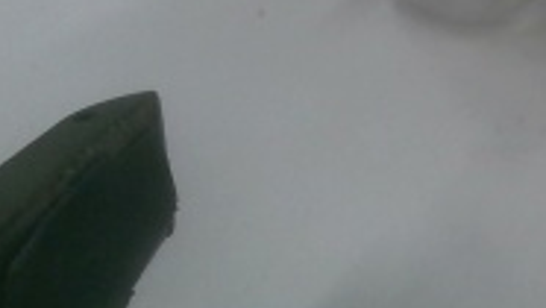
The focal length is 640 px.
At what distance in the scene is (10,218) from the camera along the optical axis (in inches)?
2.67

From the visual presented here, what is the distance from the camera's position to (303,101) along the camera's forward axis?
0.191 meters

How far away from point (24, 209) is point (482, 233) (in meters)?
0.120

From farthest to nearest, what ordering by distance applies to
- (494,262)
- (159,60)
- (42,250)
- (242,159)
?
1. (159,60)
2. (242,159)
3. (494,262)
4. (42,250)

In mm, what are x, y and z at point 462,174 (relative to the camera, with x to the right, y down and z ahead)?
(52, 6, 170)

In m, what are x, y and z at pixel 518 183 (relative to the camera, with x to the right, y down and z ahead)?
(0.067, 0.009, 0.167)

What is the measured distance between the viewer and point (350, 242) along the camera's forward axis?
0.528 ft

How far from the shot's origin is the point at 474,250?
6.16 inches

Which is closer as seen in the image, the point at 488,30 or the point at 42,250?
the point at 42,250

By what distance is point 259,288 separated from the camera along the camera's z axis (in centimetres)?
15.6

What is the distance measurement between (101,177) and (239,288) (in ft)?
0.271

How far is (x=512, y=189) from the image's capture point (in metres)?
0.166

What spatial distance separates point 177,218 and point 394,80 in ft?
0.246

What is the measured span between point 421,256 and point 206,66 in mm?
89

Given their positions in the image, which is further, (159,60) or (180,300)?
(159,60)

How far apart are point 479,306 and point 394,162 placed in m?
0.045

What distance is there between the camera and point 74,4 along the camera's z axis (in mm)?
222

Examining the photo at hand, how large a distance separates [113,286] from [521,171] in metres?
0.123

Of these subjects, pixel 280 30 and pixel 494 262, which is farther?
pixel 280 30

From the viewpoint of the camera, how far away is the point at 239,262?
0.160m

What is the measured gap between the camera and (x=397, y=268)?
0.156 meters

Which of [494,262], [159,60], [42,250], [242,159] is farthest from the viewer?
[159,60]

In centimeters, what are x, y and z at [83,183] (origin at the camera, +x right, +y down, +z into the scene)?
(-2.0, 0.3, 7.6)
